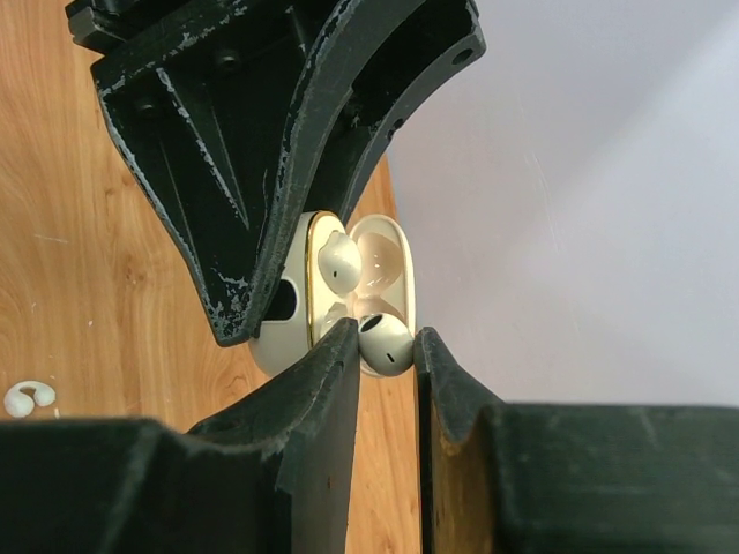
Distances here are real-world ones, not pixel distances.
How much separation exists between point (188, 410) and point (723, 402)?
1.825 ft

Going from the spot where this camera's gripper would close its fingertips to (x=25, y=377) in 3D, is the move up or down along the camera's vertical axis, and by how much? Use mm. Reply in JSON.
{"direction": "down", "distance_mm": 53}

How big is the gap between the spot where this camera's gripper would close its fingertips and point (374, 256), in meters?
0.026

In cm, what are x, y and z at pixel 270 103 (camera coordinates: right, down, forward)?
(-2.6, -4.7, 13.6)

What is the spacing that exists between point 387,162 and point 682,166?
1.431 feet

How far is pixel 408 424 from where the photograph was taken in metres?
0.686

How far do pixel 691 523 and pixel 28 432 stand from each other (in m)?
0.044

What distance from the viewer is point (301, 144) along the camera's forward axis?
0.130m

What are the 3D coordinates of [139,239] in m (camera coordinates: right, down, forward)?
(-0.203, -0.033, 0.454)

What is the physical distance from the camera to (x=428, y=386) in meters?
0.098

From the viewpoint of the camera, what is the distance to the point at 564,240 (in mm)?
639

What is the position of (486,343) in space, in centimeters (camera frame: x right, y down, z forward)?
(16.8, 9.4, 69.7)

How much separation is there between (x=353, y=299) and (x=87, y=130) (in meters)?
0.392

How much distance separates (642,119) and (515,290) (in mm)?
269

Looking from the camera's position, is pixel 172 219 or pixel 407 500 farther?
pixel 407 500

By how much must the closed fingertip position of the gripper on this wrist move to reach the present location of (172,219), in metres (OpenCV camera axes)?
(-0.063, -0.034, 0.000)

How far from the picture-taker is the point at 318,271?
14.7 cm

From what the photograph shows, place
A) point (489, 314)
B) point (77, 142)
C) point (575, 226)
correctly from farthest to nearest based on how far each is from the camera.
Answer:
1. point (489, 314)
2. point (575, 226)
3. point (77, 142)

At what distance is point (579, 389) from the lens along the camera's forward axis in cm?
61.5

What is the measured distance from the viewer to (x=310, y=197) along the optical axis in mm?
169

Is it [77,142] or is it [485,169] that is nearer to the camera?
[77,142]

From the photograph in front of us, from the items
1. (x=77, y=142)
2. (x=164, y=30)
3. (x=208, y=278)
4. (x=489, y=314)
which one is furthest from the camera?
(x=489, y=314)

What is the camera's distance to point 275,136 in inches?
5.38

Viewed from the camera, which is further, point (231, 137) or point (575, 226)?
point (575, 226)

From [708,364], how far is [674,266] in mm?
117

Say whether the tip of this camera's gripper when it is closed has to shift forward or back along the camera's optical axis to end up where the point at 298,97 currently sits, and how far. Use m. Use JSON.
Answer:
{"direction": "back", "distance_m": 0.027}

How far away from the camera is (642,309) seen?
0.575m
